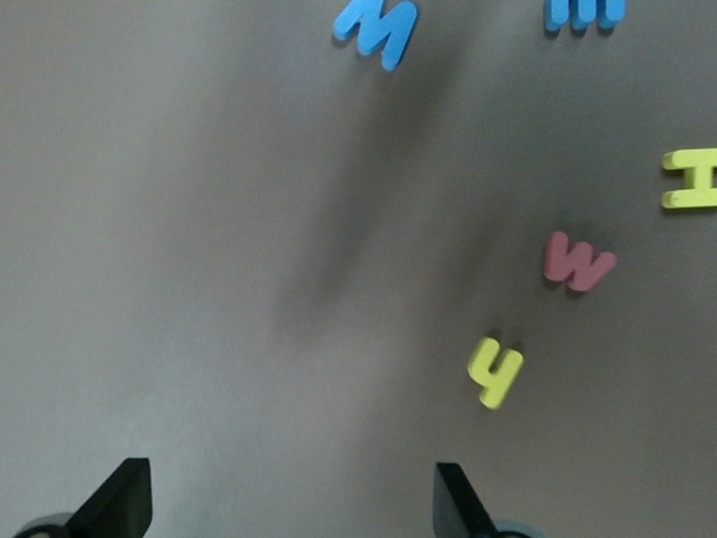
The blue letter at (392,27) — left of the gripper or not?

No.

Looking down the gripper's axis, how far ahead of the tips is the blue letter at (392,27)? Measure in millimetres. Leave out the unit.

98

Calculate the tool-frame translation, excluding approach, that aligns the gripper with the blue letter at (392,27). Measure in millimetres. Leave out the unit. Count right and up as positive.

[45, 195]

